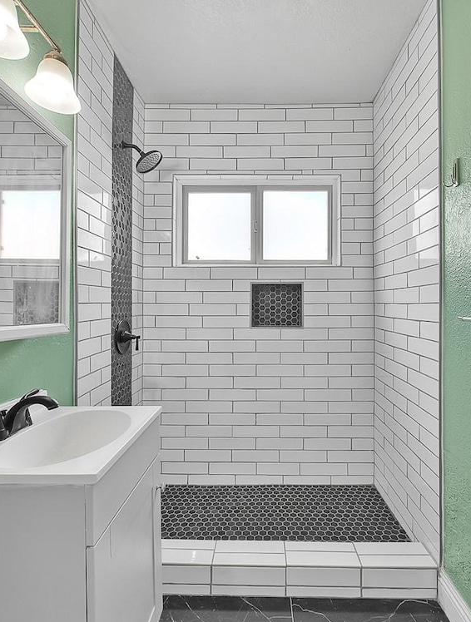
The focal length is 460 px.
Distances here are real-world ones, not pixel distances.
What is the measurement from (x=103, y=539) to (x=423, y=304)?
5.62ft

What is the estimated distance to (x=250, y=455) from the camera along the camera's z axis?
3157mm

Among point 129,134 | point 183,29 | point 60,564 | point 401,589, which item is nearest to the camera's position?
point 60,564

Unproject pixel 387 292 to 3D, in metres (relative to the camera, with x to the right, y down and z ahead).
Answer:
(0.94, -0.11, 2.81)

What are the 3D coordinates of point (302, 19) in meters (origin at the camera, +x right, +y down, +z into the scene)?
(0.33, -1.44, 2.30)

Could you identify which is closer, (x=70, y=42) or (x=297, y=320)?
(x=70, y=42)

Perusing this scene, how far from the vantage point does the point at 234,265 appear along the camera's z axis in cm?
316

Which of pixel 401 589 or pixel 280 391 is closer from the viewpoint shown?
pixel 401 589

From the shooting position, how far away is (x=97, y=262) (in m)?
2.31

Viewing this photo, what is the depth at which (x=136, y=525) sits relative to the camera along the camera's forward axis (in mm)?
1483

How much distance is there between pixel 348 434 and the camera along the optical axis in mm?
3141

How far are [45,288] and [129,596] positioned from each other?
3.54ft

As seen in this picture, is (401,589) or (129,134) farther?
(129,134)

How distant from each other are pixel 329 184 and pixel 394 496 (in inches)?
82.5

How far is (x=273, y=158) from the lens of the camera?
3.19 meters

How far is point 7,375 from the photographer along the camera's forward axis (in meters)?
1.53

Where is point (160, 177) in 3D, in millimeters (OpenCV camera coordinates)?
(-524, -928, 3205)

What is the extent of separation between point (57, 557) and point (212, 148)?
2.74 meters

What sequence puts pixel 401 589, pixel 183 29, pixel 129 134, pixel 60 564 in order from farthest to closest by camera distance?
1. pixel 129 134
2. pixel 183 29
3. pixel 401 589
4. pixel 60 564

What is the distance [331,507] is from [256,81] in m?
2.68

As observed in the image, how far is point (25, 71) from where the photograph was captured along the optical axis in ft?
5.38

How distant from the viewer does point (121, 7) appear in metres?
2.24

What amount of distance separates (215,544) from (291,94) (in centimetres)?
276
